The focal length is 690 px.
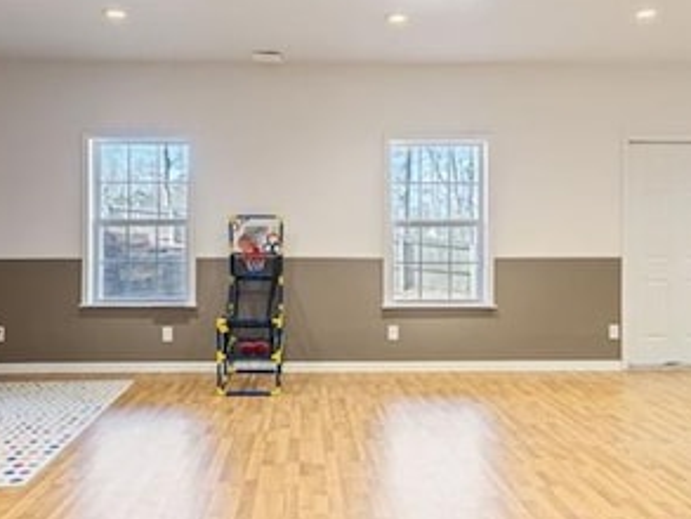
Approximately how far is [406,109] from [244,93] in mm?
1435

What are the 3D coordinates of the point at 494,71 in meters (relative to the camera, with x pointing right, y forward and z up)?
(1.30, 6.11, 1.66)

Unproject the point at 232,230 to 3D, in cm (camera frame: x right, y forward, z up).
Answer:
(-96, 573, 25)

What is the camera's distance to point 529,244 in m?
6.15

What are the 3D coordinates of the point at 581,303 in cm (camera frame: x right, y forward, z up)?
(206, 618, -38)

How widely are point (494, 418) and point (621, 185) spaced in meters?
2.78

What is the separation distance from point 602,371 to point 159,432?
391 centimetres

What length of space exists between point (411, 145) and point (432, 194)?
0.48 metres

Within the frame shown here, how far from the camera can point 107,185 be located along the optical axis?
5.97 m

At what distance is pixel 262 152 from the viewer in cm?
596

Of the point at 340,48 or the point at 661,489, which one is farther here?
the point at 340,48

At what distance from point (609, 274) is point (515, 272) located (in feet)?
2.72

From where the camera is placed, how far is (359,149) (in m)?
6.02

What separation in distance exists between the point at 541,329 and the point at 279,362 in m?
2.40

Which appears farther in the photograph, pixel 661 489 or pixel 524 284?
pixel 524 284

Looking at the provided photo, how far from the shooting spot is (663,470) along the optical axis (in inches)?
138

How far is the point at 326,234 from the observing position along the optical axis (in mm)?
6023

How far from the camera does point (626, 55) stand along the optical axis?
579 cm

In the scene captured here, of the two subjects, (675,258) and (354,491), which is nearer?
(354,491)

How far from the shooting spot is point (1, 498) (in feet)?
9.72

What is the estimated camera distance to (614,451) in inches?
150
